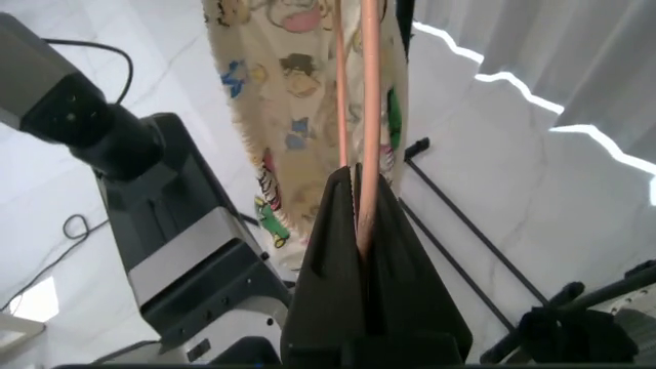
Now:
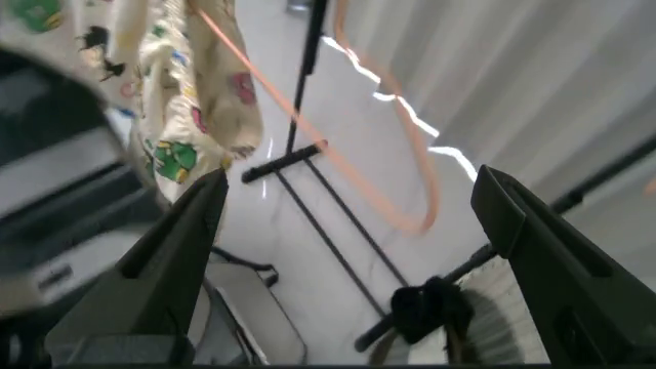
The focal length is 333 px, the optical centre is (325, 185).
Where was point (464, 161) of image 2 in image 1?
[602, 138]
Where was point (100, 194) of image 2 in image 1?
[224, 270]
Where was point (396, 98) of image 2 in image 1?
[503, 77]
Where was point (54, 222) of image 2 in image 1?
[193, 298]
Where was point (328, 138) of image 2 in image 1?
[430, 135]
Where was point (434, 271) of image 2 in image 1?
[572, 275]
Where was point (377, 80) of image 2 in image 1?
[479, 60]
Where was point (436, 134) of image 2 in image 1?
[559, 111]
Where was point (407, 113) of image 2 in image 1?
[519, 91]
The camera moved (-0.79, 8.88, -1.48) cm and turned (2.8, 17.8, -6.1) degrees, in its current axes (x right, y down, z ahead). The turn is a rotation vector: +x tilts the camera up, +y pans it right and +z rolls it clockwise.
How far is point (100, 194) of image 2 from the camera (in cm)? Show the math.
In image 1: (224, 270)
Lens distortion: small
With the camera's turn undone = (224, 270) rotated by (-2.8, -17.8, 6.1) degrees = (80, 284)
Disparity in y = 284 - 194 = 90 px
Pixels from centre = 284 - 185 = 99 px
Depth = (focal length · move down - pixels from centre · move ahead) / disparity = (333 · 8.88 - 99 · (-1.48)) / 90 = (2957.04 - (-146.52)) / 90 = 3103.56 / 90 = 34.5 cm
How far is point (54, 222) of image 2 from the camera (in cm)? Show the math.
In image 1: (193, 298)
Lens distortion: small
With the camera's turn undone = (193, 298) rotated by (-2.8, -17.8, 6.1) degrees = (31, 318)
Disparity in y = 318 - 222 = 96 px
Pixels from centre = 318 - 185 = 133 px
Depth = (focal length · move down - pixels from centre · move ahead) / disparity = (333 · 8.88 - 133 · (-1.48)) / 96 = (2957.04 - (-196.84)) / 96 = 3153.88 / 96 = 32.9 cm
